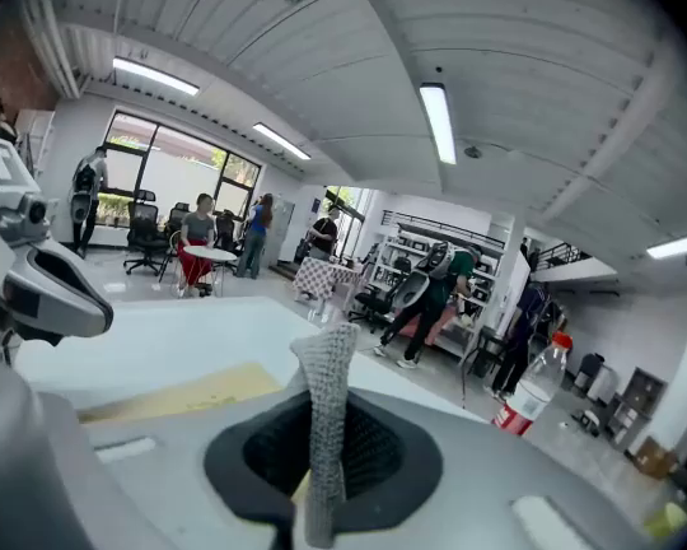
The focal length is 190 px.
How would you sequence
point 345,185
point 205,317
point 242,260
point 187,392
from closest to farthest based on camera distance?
point 187,392 → point 205,317 → point 242,260 → point 345,185

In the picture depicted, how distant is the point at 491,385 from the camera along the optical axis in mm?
2238

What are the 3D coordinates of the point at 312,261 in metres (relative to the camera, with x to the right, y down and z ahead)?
(-0.499, -0.218, 3.048)

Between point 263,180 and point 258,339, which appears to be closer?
point 258,339

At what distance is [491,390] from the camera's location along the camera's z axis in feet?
6.80

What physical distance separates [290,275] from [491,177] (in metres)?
4.63

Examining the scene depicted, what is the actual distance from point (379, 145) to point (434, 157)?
920mm

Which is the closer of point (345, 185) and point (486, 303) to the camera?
point (486, 303)

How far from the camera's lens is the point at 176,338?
0.862 feet

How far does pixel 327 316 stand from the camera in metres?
3.11

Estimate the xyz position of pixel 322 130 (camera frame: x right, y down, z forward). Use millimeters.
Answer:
(-323, -2494, 2895)

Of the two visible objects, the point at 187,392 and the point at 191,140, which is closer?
the point at 187,392

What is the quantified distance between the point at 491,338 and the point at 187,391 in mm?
3440

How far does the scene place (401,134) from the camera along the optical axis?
2460mm

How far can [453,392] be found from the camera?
1881 mm

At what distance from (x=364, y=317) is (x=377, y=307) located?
0.34 meters

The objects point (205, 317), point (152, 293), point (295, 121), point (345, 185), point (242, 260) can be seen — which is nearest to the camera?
point (205, 317)

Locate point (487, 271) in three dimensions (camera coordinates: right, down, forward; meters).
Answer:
(2.415, -0.086, 2.834)

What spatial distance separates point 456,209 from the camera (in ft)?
22.21

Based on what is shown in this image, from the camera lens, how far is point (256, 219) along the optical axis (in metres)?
3.44

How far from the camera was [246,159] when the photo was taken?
13.484 ft

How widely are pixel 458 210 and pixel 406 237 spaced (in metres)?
4.91

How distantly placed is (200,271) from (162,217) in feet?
9.02
